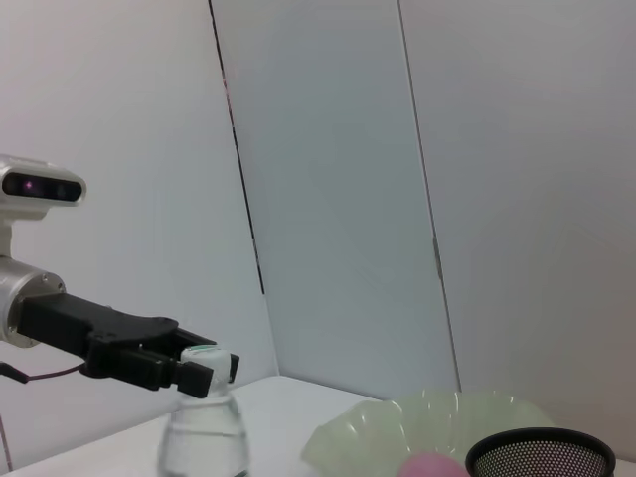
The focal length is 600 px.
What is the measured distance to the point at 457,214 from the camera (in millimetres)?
626

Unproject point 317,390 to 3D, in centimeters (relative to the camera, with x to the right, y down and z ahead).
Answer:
(-1.1, 22.1, 88.4)

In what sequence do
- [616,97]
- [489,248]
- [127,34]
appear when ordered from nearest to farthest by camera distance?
[616,97] < [489,248] < [127,34]

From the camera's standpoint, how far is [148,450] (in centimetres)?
75.9

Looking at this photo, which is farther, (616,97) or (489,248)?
(489,248)

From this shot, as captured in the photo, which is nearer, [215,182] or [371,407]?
[371,407]

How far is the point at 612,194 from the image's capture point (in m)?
0.494

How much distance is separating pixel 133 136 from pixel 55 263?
0.693 feet

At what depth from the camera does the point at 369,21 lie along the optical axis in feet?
2.204

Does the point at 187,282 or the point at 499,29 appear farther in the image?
the point at 187,282

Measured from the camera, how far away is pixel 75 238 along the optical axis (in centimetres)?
83.5

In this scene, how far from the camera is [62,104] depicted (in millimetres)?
829

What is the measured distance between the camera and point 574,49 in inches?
19.40

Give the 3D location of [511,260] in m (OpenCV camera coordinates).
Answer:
(0.180, 0.020, 0.584)

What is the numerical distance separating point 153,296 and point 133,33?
386mm

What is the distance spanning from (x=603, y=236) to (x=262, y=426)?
0.475 metres

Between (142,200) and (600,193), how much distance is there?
2.063ft

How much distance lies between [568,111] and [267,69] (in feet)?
1.524

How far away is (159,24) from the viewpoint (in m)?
0.905

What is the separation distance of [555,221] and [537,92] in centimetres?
11.4

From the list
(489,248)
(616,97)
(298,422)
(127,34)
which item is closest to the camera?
(616,97)

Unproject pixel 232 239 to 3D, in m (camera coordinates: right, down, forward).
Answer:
(-0.149, 0.000, 0.964)

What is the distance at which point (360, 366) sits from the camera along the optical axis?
2.682 ft
